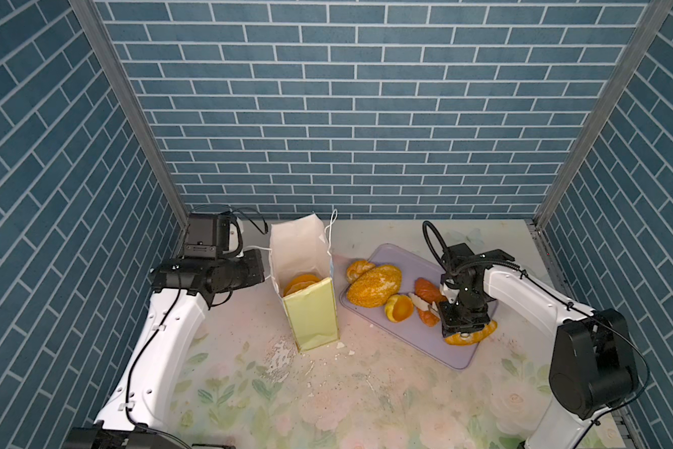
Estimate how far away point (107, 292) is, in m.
0.871
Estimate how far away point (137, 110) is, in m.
0.966
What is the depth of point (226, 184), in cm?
118.3
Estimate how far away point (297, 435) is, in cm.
82.2
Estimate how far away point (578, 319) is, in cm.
50.8
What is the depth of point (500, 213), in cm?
127.4
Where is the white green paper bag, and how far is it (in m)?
(300, 246), 0.932 m
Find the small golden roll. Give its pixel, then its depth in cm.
(355, 270), 104.3 cm
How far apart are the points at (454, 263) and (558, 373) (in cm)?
31.5
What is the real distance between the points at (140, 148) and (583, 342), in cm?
111.7
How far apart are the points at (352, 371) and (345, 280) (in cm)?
26.3
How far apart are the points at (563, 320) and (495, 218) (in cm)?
82.5
